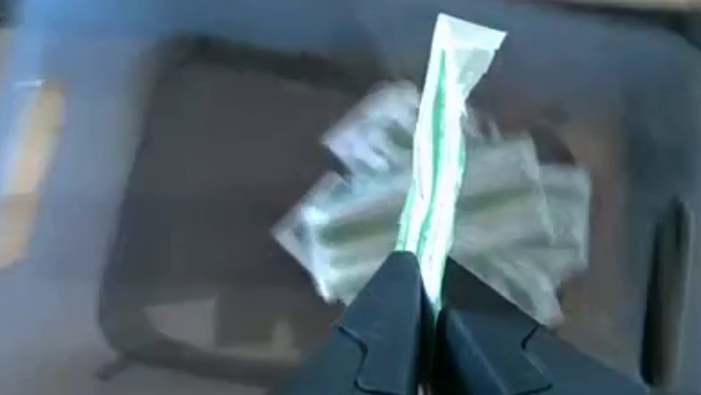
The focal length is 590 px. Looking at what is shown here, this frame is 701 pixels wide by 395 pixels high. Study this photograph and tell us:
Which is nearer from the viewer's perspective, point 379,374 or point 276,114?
point 379,374

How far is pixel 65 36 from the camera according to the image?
0.231 metres

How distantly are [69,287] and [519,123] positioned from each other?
0.188 m

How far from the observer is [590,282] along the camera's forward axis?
234 mm

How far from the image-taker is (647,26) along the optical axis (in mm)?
240

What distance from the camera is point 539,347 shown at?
0.070 metres

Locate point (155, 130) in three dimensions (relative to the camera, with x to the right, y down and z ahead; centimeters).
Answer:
(-7.6, -2.6, 23.3)

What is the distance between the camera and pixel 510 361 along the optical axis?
0.217 feet

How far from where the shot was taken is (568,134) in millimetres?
243

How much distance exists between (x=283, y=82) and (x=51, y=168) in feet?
0.314

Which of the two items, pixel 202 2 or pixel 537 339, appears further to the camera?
pixel 202 2

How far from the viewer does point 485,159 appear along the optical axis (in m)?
0.227

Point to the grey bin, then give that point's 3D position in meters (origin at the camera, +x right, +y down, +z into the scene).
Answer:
[54,302], at (-0.111, 0.039, 0.225)

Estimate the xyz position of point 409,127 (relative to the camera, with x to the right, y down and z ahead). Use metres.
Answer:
(0.023, -0.027, 0.226)

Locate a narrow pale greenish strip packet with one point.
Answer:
(440,119)

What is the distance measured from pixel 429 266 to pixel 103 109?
181 mm

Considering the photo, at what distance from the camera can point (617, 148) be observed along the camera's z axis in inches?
9.57

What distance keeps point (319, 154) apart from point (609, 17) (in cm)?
13.5
